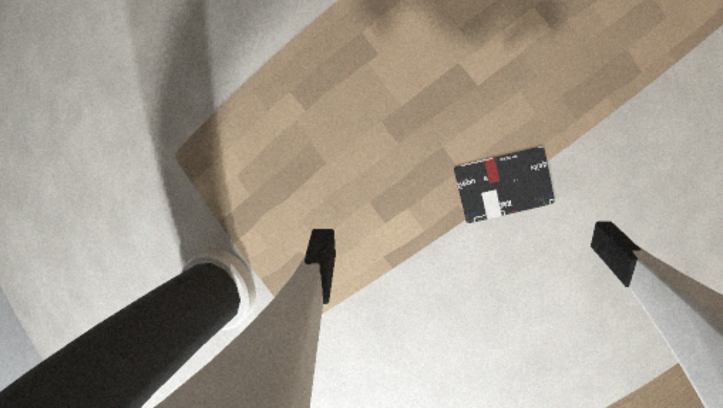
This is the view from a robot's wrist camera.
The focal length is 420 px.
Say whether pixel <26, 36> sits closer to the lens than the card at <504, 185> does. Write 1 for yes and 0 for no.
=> 0
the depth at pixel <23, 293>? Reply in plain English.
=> Roughly 555 mm.
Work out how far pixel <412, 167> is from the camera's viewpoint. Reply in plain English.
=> That's 381 mm.
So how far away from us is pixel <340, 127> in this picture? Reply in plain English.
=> Roughly 388 mm.
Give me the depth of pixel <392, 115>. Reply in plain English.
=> Estimated at 376 mm.
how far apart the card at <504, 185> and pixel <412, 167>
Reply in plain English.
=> Estimated: 86 mm.
